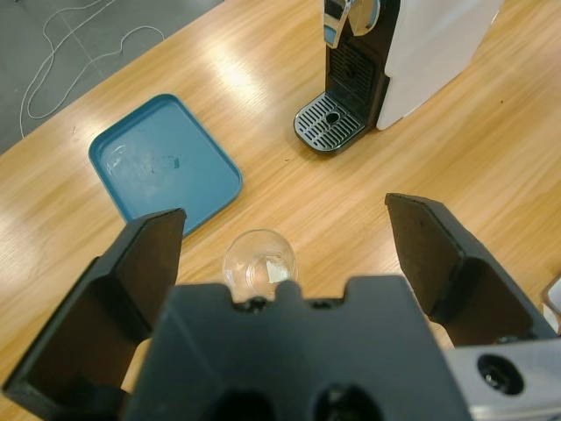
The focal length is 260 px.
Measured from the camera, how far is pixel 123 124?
0.425 m

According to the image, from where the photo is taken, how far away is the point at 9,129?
1561 mm

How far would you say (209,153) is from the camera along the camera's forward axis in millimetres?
395

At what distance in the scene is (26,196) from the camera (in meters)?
0.414

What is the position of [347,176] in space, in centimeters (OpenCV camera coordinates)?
(8.5, -7.0, 36.0)

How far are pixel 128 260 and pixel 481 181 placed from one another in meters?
0.402

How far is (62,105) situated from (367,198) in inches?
79.92

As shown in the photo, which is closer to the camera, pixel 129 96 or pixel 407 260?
pixel 407 260

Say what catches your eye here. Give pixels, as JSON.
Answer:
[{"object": "glass", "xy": [259, 262]}]

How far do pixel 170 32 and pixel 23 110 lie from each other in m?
1.058

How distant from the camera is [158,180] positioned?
0.392 meters

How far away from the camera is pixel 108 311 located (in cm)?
7.4

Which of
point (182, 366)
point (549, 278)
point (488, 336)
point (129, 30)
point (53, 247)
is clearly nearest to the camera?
point (182, 366)

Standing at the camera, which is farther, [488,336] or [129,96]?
[129,96]

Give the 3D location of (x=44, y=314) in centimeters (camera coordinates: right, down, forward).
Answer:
(-33.2, 11.9, 35.0)

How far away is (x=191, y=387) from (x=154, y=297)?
0.057 meters

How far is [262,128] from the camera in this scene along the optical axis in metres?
0.401

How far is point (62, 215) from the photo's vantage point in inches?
15.53
